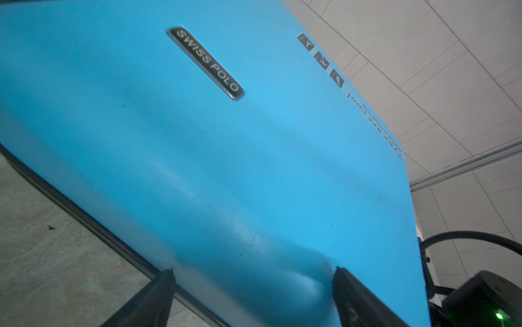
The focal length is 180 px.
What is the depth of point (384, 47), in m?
0.467
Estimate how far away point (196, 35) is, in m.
0.125
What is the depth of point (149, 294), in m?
0.074
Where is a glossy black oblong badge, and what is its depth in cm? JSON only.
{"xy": [206, 63], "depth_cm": 11.8}
